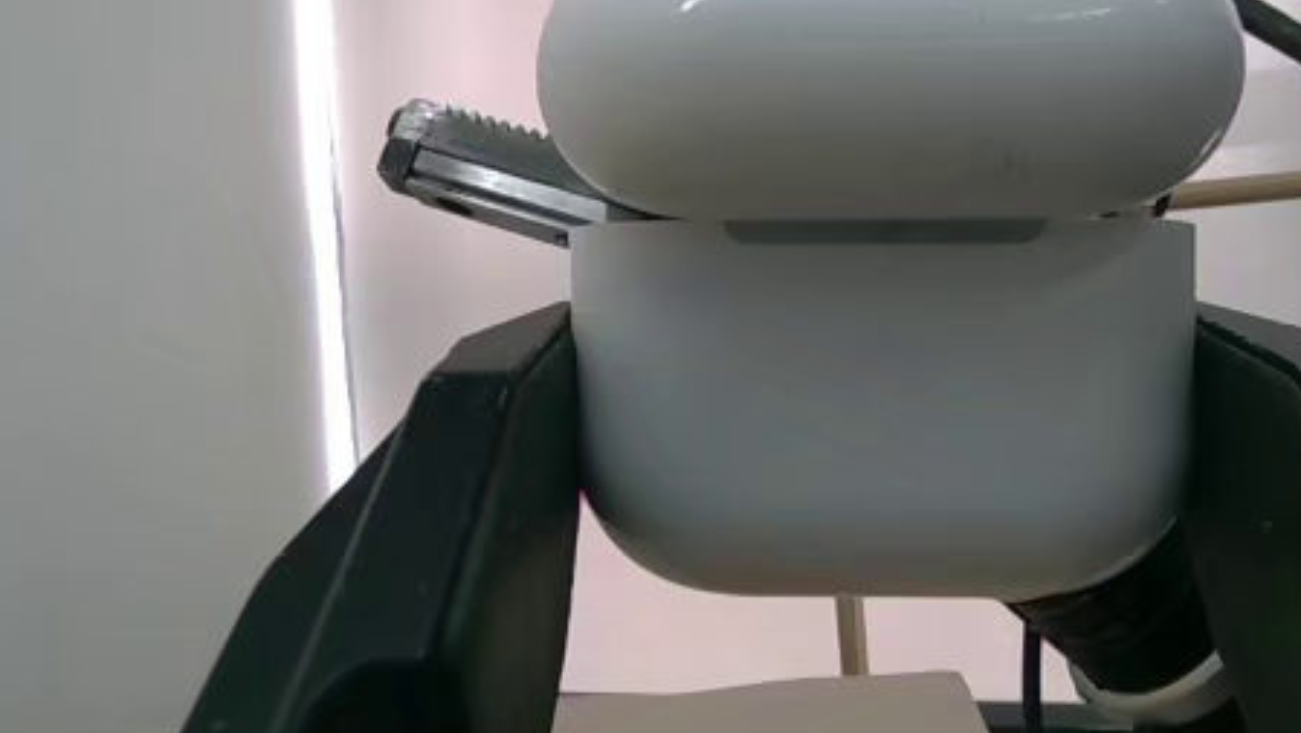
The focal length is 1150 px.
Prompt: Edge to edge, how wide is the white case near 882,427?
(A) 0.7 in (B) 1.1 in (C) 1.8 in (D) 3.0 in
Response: (B) 1.1 in

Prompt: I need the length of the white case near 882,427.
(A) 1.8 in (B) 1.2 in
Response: (A) 1.8 in

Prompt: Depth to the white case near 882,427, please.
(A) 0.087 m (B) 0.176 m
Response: (A) 0.087 m

